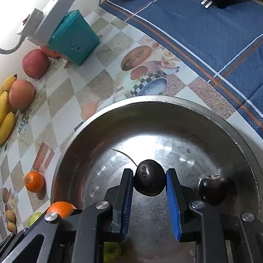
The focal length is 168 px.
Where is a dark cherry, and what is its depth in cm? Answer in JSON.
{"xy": [149, 181], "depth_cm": 11.4}
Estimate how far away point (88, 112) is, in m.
0.237
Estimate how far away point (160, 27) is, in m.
0.240
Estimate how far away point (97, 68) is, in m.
0.264
